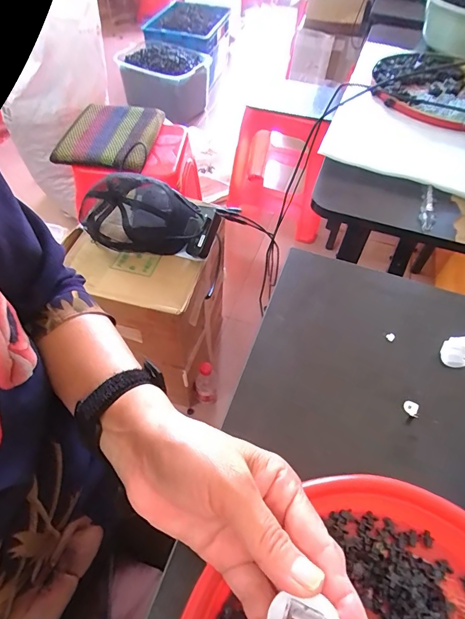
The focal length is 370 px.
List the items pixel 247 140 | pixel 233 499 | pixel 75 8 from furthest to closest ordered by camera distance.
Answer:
pixel 247 140 → pixel 75 8 → pixel 233 499

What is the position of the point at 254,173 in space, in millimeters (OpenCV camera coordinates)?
(96, -592, 1620)

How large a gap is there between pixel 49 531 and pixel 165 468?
6.43 inches

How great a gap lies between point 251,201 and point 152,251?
0.779m

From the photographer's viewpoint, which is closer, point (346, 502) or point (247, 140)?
point (346, 502)

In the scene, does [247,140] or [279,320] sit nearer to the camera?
[279,320]

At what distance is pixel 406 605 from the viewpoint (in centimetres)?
23.4

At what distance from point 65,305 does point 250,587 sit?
24.4 centimetres

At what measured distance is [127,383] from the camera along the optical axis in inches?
9.73

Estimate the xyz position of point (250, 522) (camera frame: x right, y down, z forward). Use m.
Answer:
(0.008, 0.101, 0.176)

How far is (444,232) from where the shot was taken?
472 millimetres

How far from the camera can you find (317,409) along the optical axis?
0.336 m

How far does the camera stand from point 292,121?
1133 millimetres

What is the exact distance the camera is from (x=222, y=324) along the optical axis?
1273mm

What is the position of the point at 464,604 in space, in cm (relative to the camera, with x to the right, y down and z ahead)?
(15.2, 19.3, 24.1)

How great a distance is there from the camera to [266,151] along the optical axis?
60.03 inches

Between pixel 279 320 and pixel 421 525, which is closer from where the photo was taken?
pixel 421 525

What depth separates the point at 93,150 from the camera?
0.959m

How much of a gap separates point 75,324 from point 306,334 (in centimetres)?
21.6

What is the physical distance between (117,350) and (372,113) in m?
0.671

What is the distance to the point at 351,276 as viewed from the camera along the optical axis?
42.0cm

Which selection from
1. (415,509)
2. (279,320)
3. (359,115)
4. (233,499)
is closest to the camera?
(233,499)

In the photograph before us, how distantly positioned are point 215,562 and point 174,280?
0.602 m
